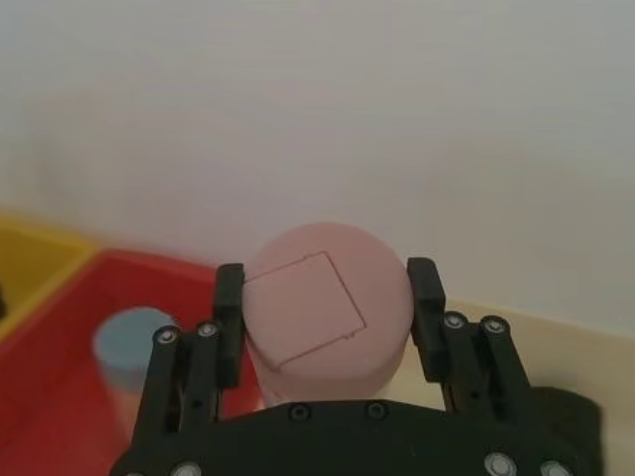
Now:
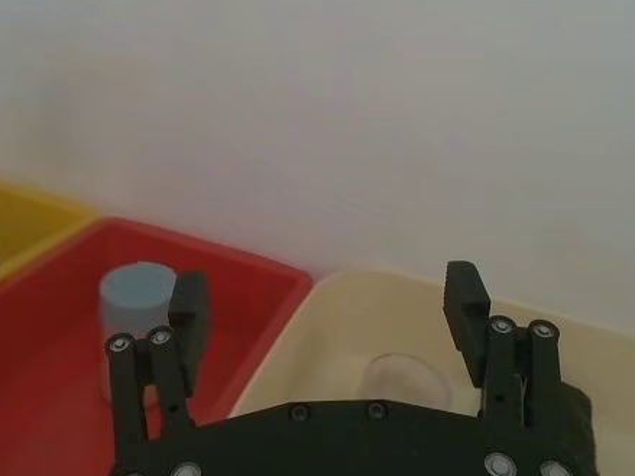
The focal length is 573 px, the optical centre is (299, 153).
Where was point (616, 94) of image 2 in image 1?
[612, 101]
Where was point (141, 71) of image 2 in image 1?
[116, 104]
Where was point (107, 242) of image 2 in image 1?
[108, 275]
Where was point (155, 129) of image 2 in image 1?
[139, 159]
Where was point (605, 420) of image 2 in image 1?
[621, 423]
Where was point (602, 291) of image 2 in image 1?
[610, 299]
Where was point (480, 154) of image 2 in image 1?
[470, 169]
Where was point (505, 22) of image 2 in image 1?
[483, 31]
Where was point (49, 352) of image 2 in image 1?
[63, 392]
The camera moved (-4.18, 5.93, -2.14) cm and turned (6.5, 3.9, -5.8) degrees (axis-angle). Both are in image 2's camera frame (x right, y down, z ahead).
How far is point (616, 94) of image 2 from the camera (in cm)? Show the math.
In image 1: (612, 101)
Lens distortion: small
Corrected for the turn = (612, 101) rotated by (-6.5, -3.9, 5.8) degrees = (563, 196)
Disparity in y = 196 - 94 = 102 px
Pixels from centre = 196 - 153 = 43 px
Depth = (focal length * move down - pixels from centre * move ahead) / disparity = (573 * 5.93 - 43 * (-2.14)) / 102 = (3397.89 - (-92.02)) / 102 = 3489.91 / 102 = 34.2 cm
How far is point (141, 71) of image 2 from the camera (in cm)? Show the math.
In image 1: (116, 104)
Lens distortion: small
Corrected for the turn = (116, 104) rotated by (-6.5, -3.9, 5.8) degrees = (76, 148)
Disparity in y = 148 - 71 = 77 px
Pixels from centre = 148 - 153 = -5 px
Depth = (focal length * move down - pixels from centre * move ahead) / disparity = (573 * 5.93 - (-5) * (-2.14)) / 77 = (3397.89 - 10.7) / 77 = 3387.19 / 77 = 44.0 cm
